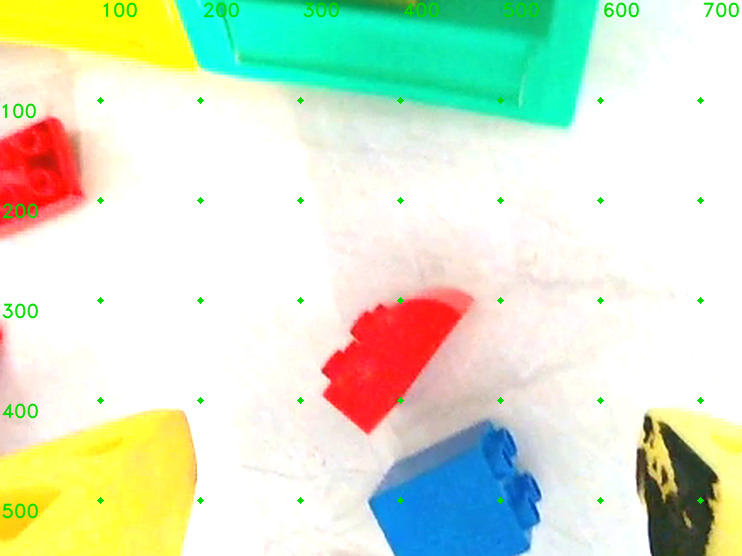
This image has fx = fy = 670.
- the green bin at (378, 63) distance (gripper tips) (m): 0.13
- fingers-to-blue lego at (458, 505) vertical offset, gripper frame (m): down by 0.10
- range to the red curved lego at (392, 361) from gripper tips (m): 0.11
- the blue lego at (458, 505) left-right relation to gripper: right
